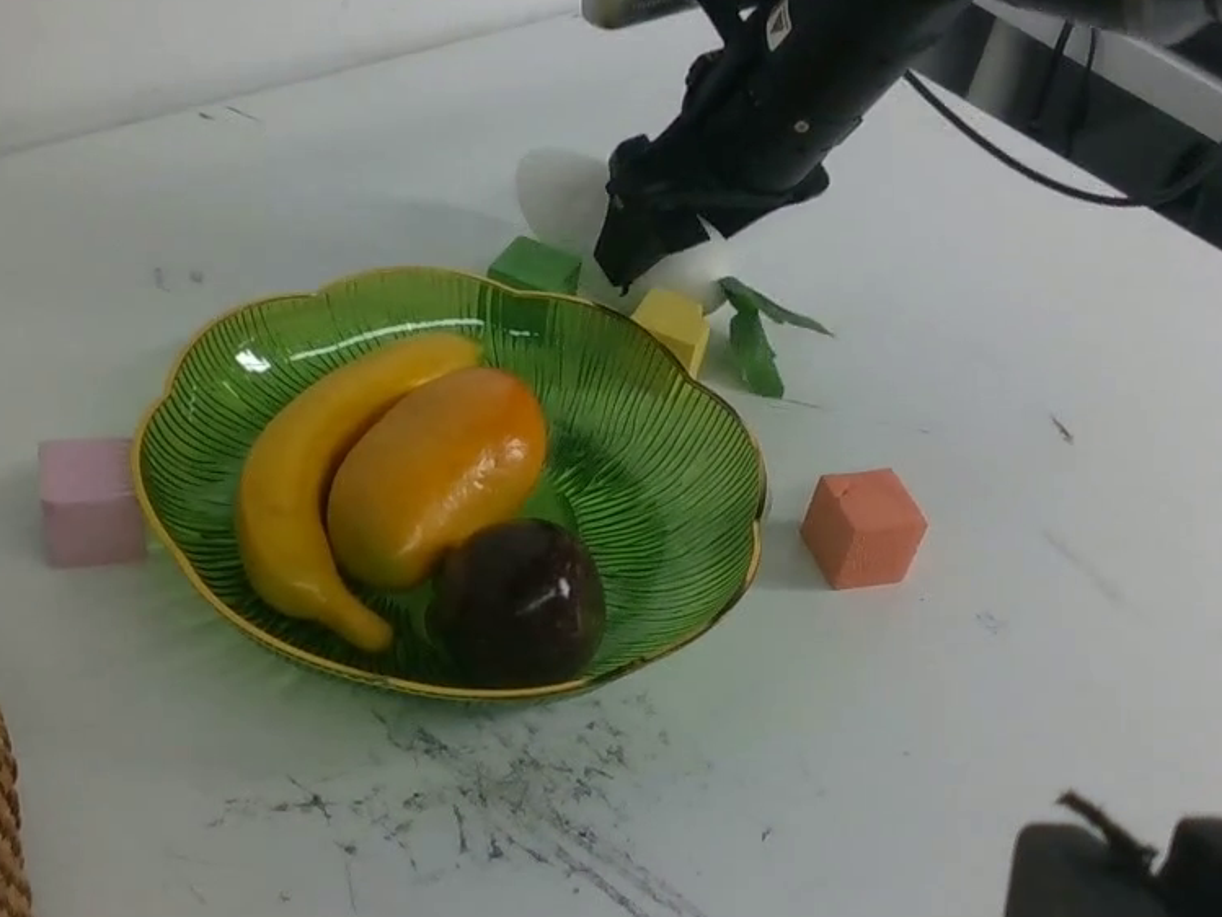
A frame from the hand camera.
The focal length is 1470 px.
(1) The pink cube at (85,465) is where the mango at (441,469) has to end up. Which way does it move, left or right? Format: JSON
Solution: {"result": "left"}
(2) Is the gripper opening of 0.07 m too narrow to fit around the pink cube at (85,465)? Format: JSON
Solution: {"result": false}
